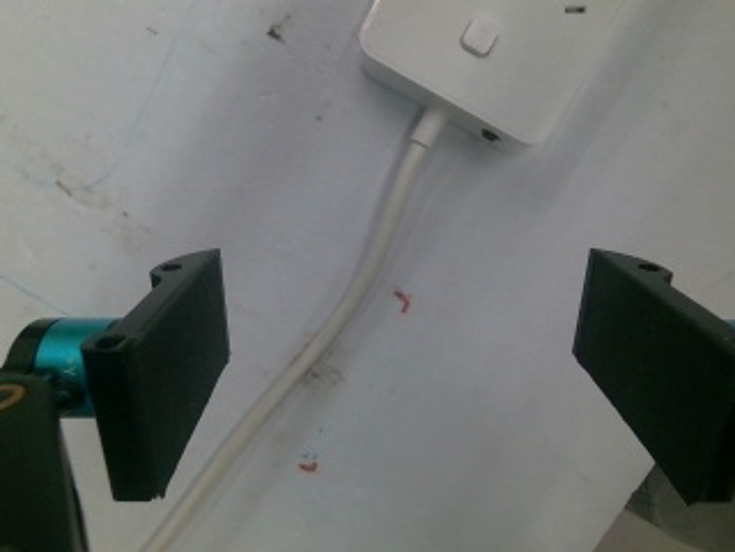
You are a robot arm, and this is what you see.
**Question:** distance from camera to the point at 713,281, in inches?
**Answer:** 9.0 in

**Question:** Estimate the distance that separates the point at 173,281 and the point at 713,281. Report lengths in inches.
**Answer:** 9.4 in

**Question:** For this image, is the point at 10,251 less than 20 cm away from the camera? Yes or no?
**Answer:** no

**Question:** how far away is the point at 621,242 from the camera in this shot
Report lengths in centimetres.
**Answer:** 22.9 cm

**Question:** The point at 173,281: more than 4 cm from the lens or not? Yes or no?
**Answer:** yes

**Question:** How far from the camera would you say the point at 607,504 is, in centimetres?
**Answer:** 24.3 cm

